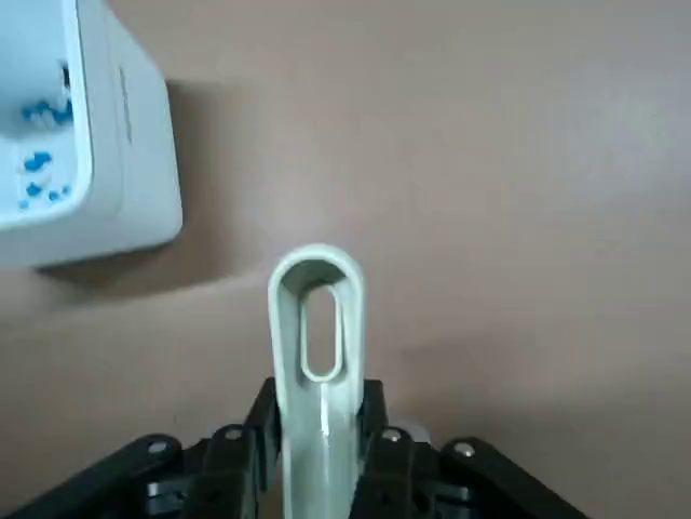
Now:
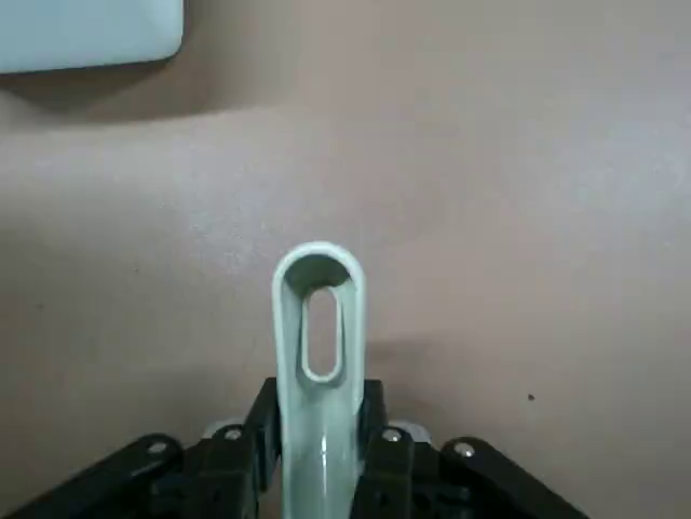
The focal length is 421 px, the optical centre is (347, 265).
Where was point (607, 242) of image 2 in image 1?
[540, 369]
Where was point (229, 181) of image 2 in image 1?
[236, 342]
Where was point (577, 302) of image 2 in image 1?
[517, 420]
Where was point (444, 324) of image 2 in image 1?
hidden
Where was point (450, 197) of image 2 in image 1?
[413, 342]
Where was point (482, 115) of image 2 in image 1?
[435, 267]
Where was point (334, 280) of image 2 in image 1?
moved
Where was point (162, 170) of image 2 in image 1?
[182, 336]
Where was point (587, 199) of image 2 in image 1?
[524, 334]
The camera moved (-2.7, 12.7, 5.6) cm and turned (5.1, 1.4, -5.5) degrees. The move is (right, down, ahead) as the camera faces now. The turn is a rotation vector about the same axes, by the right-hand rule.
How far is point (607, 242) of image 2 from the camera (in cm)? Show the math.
In image 1: (540, 369)
Lens distortion: small
With the camera's turn undone = (540, 369) rotated by (-5.1, -1.4, 5.5) degrees = (520, 426)
Disparity in y = 426 - 242 = 184 px
Pixels from centre = 426 - 265 = 161 px
Depth = (focal length · move down - pixels from centre · move ahead) / disparity = (421 · 12.7 - 161 · 5.6) / 184 = (5346.7 - 901.6) / 184 = 4445.1 / 184 = 24.2 cm
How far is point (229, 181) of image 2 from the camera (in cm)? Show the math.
In image 1: (236, 342)
Lens distortion: small
With the camera's turn undone = (236, 342) rotated by (-5.1, -1.4, 5.5) degrees = (214, 370)
Disparity in y = 370 - 181 = 189 px
Pixels from centre = 370 - 265 = 105 px
Depth = (focal length · move down - pixels from centre · move ahead) / disparity = (421 · 12.7 - 105 · 5.6) / 189 = (5346.7 - 588) / 189 = 4758.7 / 189 = 25.2 cm
